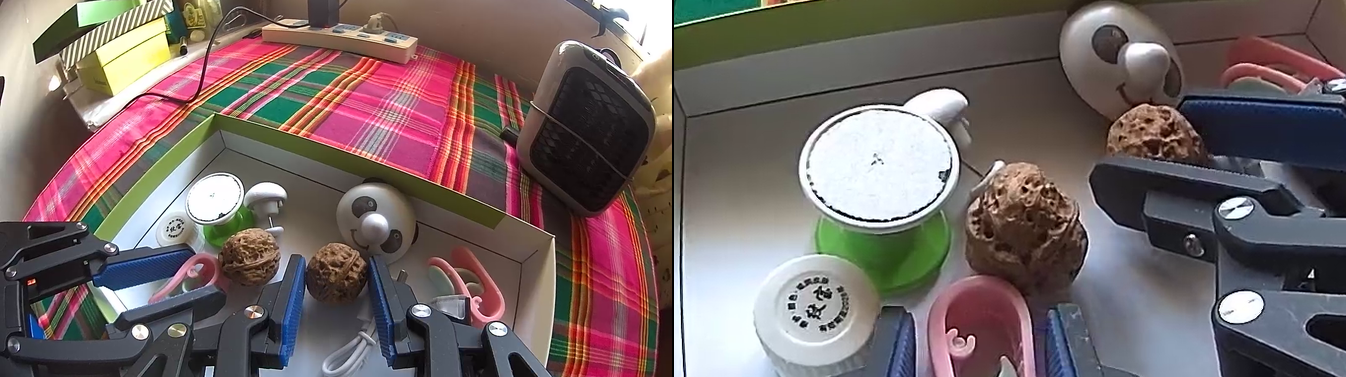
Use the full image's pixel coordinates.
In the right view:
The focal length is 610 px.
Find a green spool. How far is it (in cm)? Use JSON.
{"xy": [880, 190], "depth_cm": 12.2}
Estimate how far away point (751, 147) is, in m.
0.167
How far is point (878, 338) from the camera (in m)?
0.107
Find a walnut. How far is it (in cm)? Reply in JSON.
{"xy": [1155, 133], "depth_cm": 15.0}
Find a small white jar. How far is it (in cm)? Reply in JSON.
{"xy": [815, 318], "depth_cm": 11.6}
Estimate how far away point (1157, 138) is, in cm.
15.0
